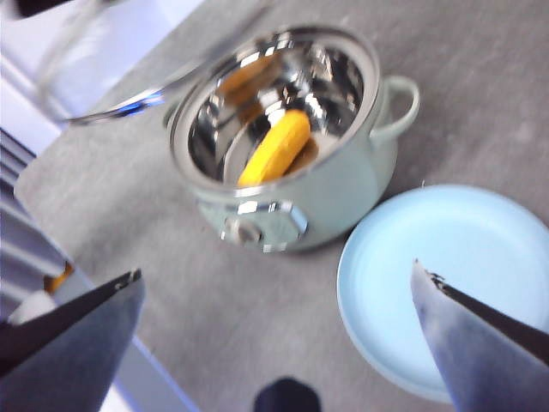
What is the remaining forward travel for the fingers to reach the plate at (472, 236) in inches? A rough figure will do. Use a full sentence.
Only counting the approach direction, the plate at (472, 236) is forward of the fingertip plane by 9 in.
Figure out whether the plate at (472, 236) lies left or right of the hand. Use a full sentence.
To bring the tool in line with the plate at (472, 236), nudge it right.
8 in forward along the gripper axis — would that still leave it short of the corn at (273, 156)?
Yep
